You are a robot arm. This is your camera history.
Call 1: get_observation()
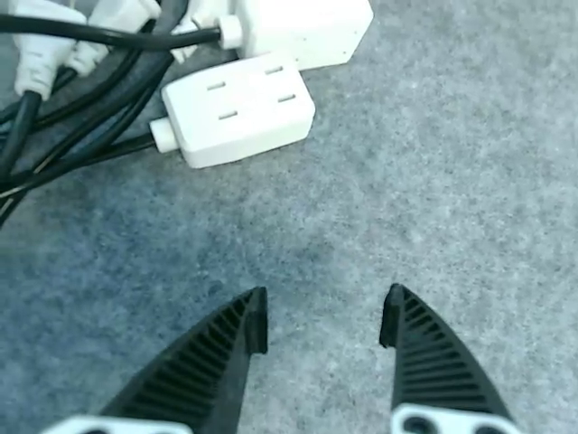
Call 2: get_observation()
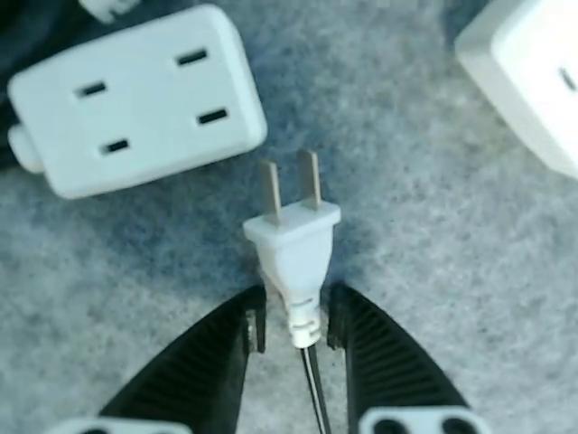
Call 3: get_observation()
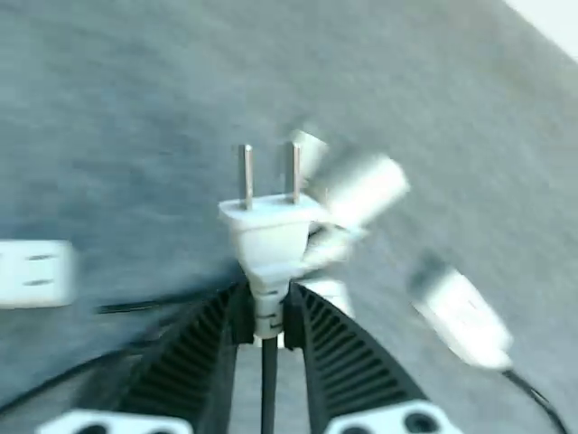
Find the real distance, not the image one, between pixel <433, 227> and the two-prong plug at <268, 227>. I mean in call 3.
7.7 inches

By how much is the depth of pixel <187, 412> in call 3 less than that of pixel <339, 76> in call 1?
3.8 inches

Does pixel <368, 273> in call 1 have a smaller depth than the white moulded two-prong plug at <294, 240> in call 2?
no

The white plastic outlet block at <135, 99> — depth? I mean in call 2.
3.6 inches

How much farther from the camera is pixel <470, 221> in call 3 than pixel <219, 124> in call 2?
7.7 inches

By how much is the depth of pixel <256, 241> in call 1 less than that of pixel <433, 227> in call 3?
5.0 inches

